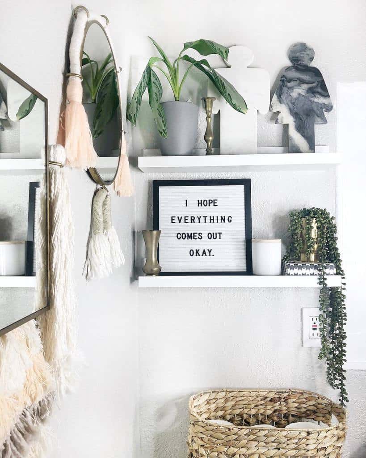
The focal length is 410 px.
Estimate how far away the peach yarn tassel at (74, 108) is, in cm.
72.5
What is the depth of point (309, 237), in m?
1.355
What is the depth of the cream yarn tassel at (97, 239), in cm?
91.0
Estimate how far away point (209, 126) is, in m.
1.415
